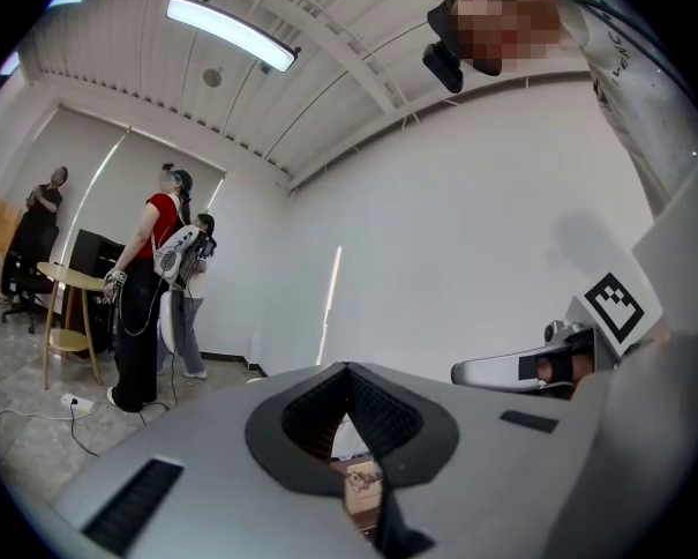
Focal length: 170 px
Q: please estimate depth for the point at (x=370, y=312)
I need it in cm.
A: 106 cm
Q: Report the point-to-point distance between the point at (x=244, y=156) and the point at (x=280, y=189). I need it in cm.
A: 72 cm
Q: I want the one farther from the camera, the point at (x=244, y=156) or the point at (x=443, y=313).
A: the point at (x=244, y=156)
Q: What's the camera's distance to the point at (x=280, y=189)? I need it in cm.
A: 233 cm
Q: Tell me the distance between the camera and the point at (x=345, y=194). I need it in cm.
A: 160 cm
